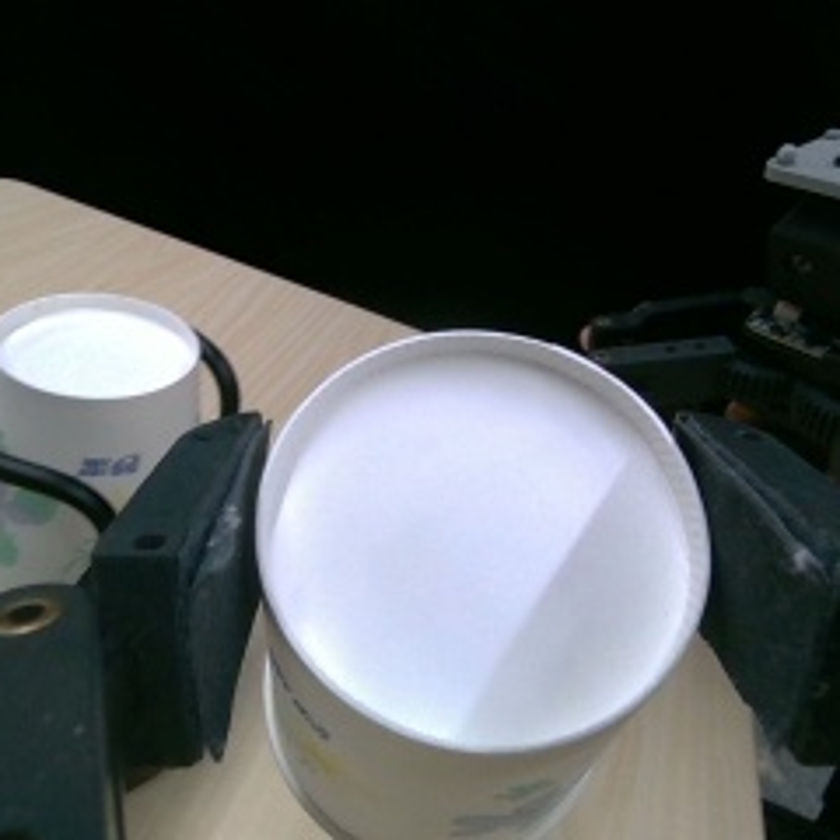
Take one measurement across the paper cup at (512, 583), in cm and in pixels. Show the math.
Actual size ≈ 4.7 cm
Endpoints: (265, 590), (706, 578)
Size in pixels = √((706 − 265)² + (590 − 578)²) = 441 px
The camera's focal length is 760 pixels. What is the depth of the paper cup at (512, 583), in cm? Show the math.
Depth = focal length × actual size ÷ size in pixels = 760 × 4.7 ÷ 441 = 8.1 cm
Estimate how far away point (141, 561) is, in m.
0.068
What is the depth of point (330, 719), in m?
0.079
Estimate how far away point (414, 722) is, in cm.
7.7
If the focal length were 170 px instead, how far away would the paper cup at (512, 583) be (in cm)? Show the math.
Depth = focal length × actual size ÷ size in pixels = 170 × 4.7 ÷ 441 = 1.8 cm
